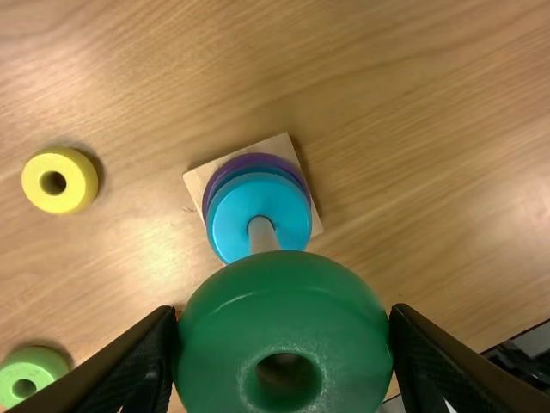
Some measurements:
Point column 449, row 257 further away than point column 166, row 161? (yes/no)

yes

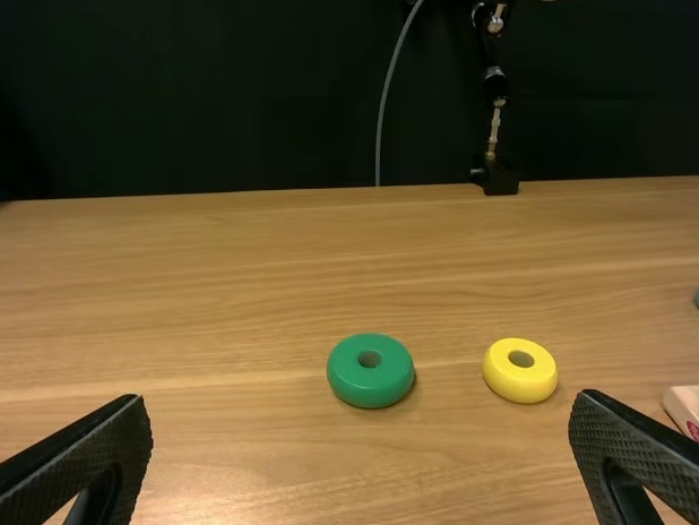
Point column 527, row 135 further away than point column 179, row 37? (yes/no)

yes

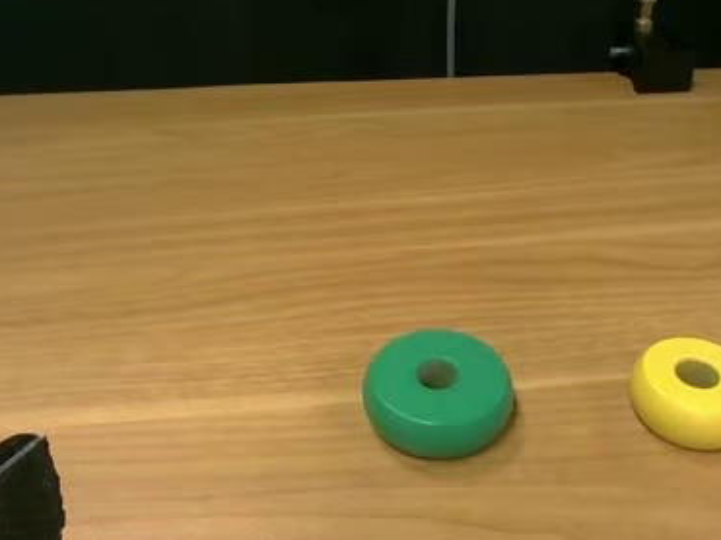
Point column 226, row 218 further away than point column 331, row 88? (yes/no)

no

